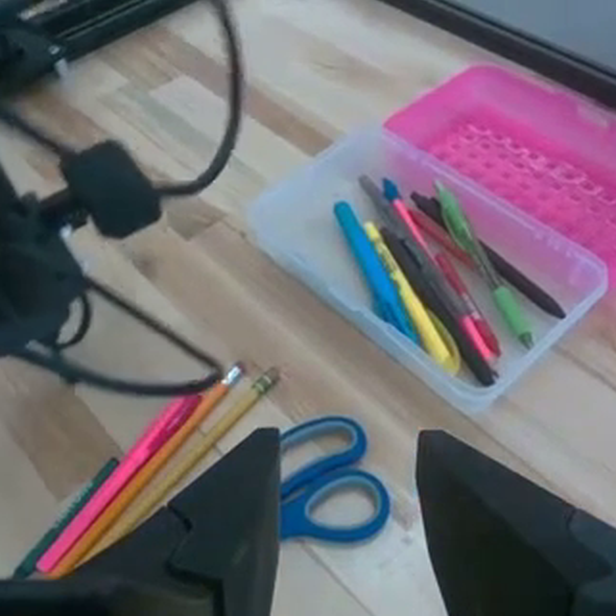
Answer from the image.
Distance from the claw tips to the pink highlighter at pixel x=171, y=417 is estimated at 0.282 m.
The left/right gap between the gripper fingers and the green pen at pixel x=453, y=215 measures 0.102 m right.
The forward distance from the fingertips along the approach axis to the green pen at pixel x=453, y=215 is 0.341 m.
